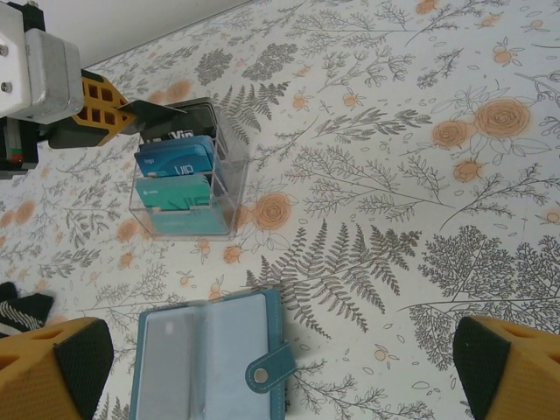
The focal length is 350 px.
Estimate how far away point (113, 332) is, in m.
0.358
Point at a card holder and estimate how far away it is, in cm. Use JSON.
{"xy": [214, 360], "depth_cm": 29.4}
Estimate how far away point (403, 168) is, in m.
0.304
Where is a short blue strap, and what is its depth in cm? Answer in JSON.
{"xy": [276, 363], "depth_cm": 24.6}
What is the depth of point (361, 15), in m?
0.397
